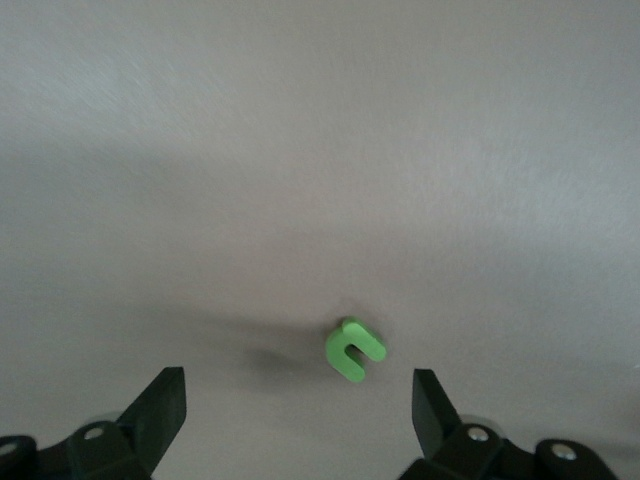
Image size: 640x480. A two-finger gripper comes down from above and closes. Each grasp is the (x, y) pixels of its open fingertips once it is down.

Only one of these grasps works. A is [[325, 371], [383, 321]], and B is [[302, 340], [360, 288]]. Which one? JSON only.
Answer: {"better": "A", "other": "slips"}

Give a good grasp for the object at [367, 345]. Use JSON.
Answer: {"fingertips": [[309, 391], [397, 299]]}

